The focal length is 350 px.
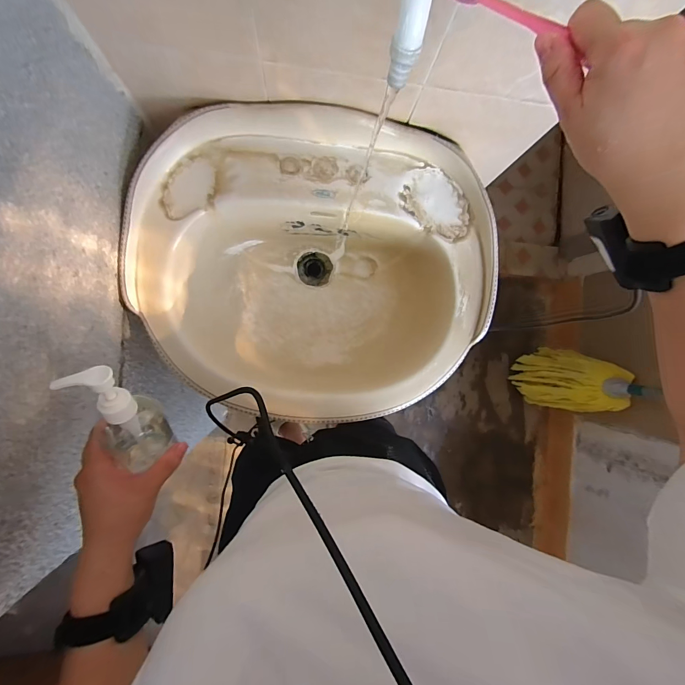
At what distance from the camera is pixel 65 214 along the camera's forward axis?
1.262 ft

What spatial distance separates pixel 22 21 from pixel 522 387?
1.399 metres

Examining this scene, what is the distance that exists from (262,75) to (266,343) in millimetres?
383

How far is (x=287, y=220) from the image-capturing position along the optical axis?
0.579 metres

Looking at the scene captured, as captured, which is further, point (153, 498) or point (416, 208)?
point (416, 208)

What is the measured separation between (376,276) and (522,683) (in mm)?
573

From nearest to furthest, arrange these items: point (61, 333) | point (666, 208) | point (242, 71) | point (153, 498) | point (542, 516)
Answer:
point (666, 208)
point (153, 498)
point (61, 333)
point (242, 71)
point (542, 516)

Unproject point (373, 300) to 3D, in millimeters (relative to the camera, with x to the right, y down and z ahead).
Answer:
(59, -78, 653)

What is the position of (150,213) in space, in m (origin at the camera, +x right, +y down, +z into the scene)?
(-0.279, -0.187, 0.503)

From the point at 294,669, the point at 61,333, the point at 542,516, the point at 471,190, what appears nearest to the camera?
the point at 294,669

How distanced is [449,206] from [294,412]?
1.321 feet

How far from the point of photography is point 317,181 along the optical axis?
0.525 metres

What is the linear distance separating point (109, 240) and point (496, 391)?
4.406 feet

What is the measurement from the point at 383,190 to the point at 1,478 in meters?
0.566

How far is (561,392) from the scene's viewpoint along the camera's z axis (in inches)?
44.41

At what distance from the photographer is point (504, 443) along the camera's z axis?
137.4 cm

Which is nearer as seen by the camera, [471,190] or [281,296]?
[471,190]

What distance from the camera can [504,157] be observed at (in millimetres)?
580

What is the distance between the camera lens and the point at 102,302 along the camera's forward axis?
1.508 ft

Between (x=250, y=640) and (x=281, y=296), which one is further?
(x=281, y=296)

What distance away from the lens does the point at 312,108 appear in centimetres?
48.5

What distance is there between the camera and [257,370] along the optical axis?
1.901 ft

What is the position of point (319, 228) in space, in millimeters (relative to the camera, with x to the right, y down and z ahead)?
(-40, -200, 609)
